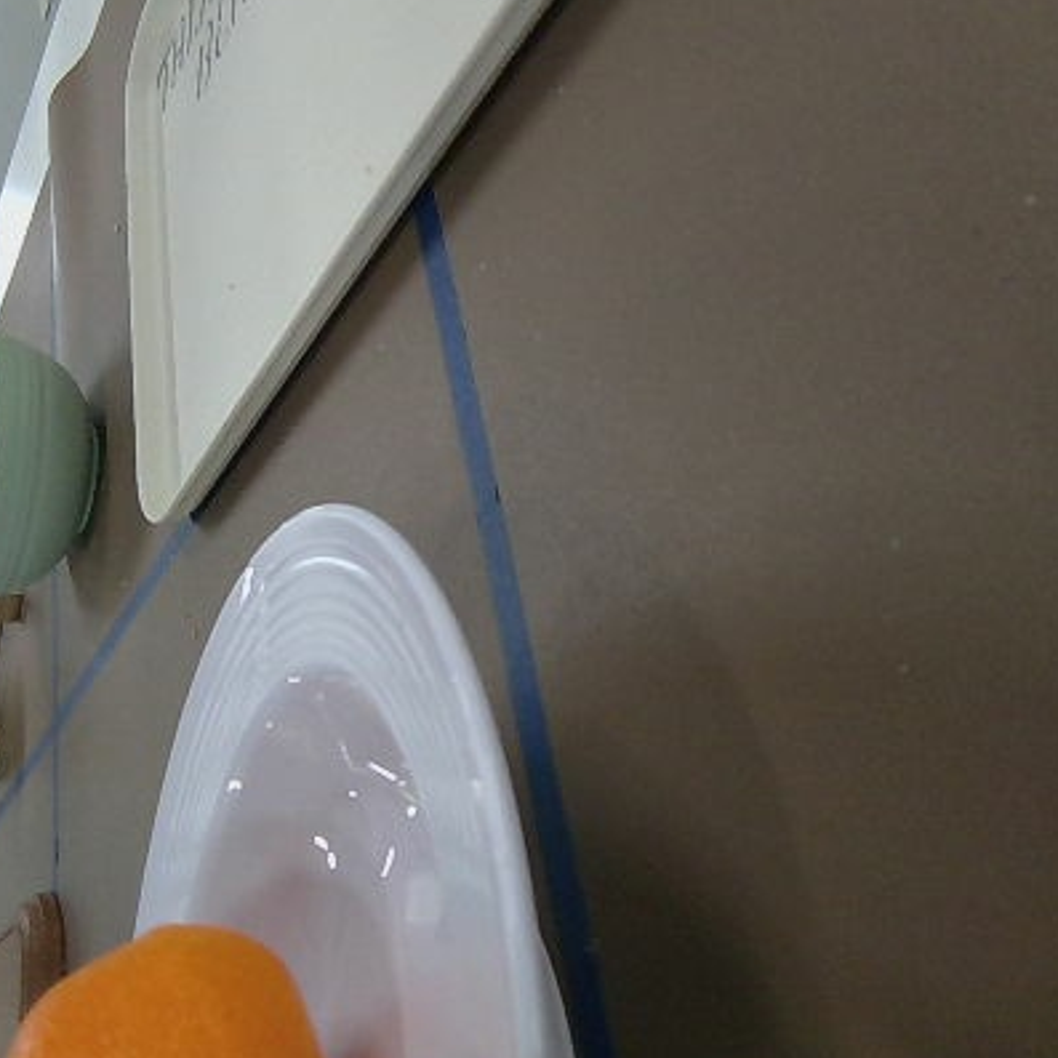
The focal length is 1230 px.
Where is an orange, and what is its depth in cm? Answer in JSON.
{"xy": [182, 1030], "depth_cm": 18.6}
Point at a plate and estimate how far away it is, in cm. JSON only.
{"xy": [334, 822], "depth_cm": 24.8}
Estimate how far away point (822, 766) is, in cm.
18.2
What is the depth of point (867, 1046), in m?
0.169
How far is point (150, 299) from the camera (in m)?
0.522
